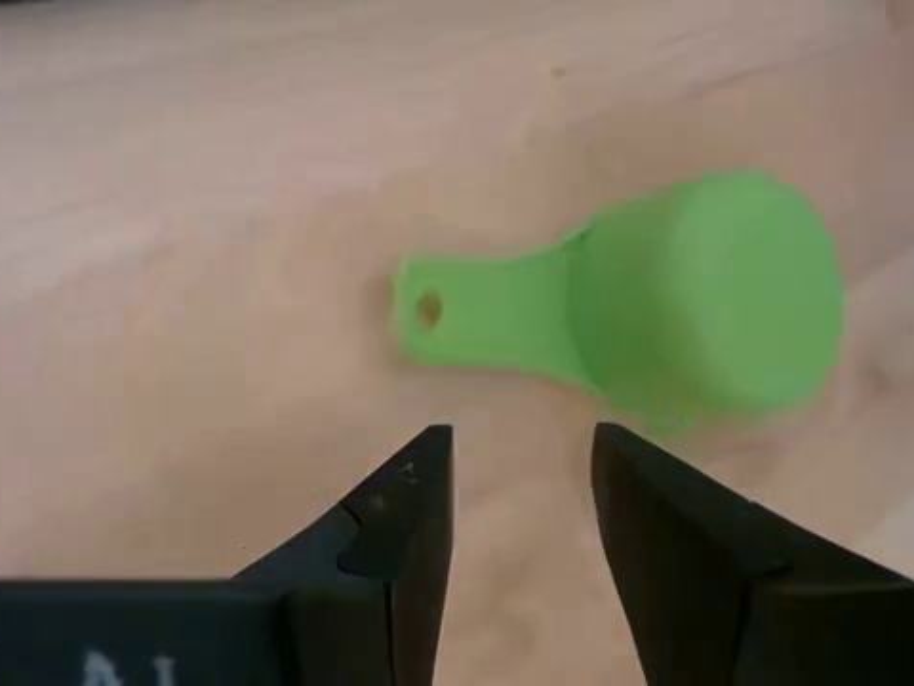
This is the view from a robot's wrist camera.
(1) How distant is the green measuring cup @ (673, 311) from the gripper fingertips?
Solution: 8.1 centimetres
